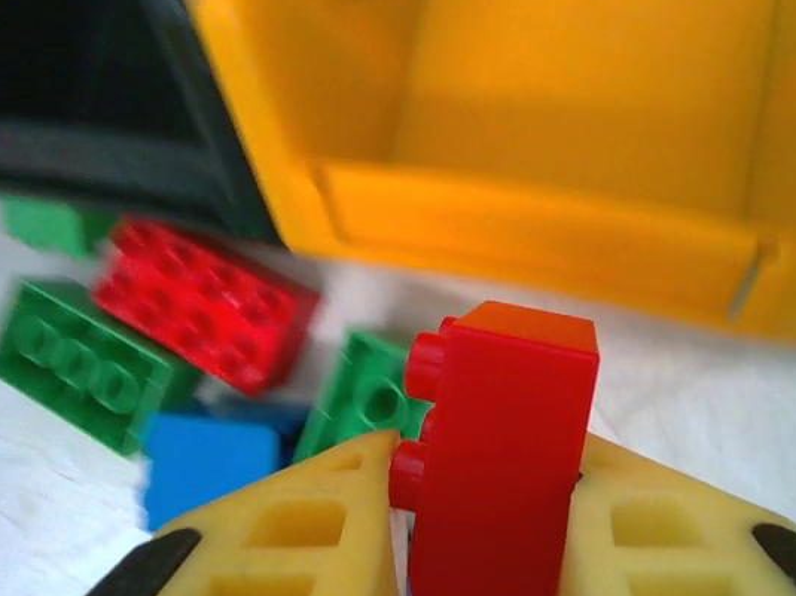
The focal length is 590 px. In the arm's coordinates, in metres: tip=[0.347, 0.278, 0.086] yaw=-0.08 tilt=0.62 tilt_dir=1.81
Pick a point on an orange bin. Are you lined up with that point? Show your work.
Orange bin: at (561, 81)
Where the gripper would land if it went straight down: (474, 466)
Error right in the image ≈ 0.011 m
Error up in the image ≈ 0.091 m
Image right, in the arm's axes = (cos(yaw), sin(yaw)) = (cos(-0.08), sin(-0.08)) = (0.997, -0.080)
Image up, in the arm's axes = (-sin(yaw), cos(yaw)) = (0.080, 0.997)
Move = error right × image right + error up × image up = 0.011 × (0.997, -0.080) + 0.091 × (0.080, 0.997) = (0.018, 0.090) m
New position = tip + move = (0.347, 0.278) + (0.018, 0.090) = (0.365, 0.368) m
Distance to move = √(0.018² + 0.090²) = 0.092 m
Lined up (within 0.02 m)? 0.092 ≥ 0.02, so no
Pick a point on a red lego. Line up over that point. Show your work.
Red lego: at (502, 452)
Where the gripper would land if it went straight down: (474, 466)
Error right in the image ≈ 0.007 m
Error up in the image ≈ 0.007 m
Image right, in the arm's axes = (cos(yaw), sin(yaw)) = (cos(-0.08), sin(-0.08)) = (0.997, -0.080)
Image up, in the arm's axes = (-sin(yaw), cos(yaw)) = (0.080, 0.997)
Move = error right × image right + error up × image up = 0.007 × (0.997, -0.080) + 0.007 × (0.080, 0.997) = (0.008, 0.006) m
New position = tip + move = (0.347, 0.278) + (0.008, 0.006) = (0.355, 0.284) m
Distance to move = √(0.008² + 0.006²) = 0.010 m
Already lined up (within 0.02 m)? 0.010 < 0.02, so yes
